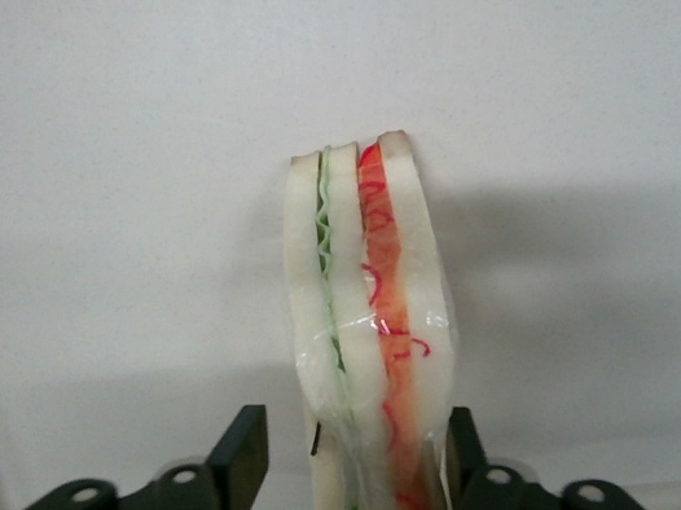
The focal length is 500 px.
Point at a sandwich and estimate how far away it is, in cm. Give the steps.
Position in the image: (351, 439)
Edge pixels: (294, 361), (454, 346)
Span in pixels = √((454 − 294)² + (361 − 346)²) = 161 px
Actual span ≈ 4.8 cm
Depth = focal length × actual span / span in pixels = 500 × 4.8 / 161 = 14.9 cm
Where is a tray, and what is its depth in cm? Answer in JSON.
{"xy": [625, 144], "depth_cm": 19.5}
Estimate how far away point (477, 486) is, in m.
0.11
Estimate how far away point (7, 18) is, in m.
0.18
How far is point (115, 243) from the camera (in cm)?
20.2
